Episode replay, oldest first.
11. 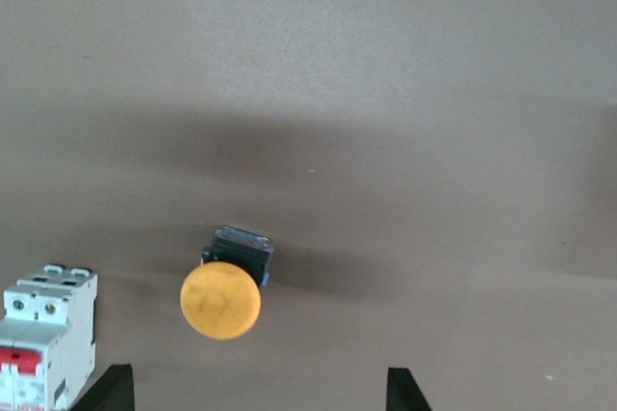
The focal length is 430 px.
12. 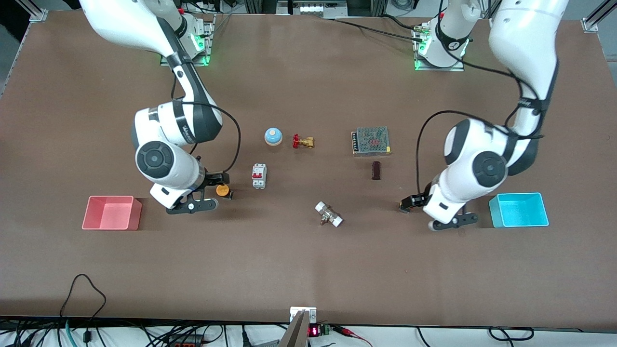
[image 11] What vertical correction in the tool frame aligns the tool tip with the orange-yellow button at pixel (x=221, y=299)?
up by 1.8 centimeters
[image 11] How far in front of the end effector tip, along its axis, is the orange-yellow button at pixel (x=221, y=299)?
~4.5 centimeters
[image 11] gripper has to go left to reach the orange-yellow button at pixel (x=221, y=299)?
yes
